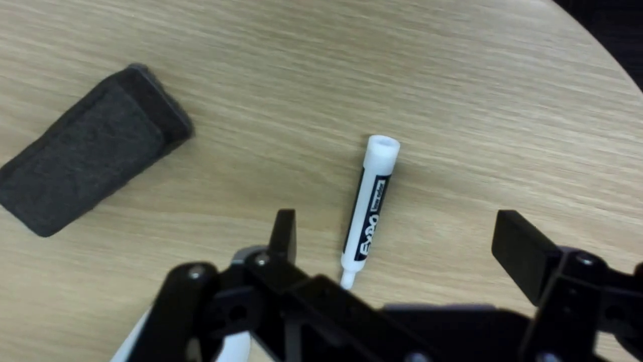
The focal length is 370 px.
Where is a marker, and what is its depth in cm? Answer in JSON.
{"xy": [383, 149], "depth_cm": 20.6}
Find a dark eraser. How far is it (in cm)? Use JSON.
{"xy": [121, 128], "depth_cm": 20.3}
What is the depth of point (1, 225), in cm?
27.5
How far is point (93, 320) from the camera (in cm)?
31.0
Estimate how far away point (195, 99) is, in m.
0.220
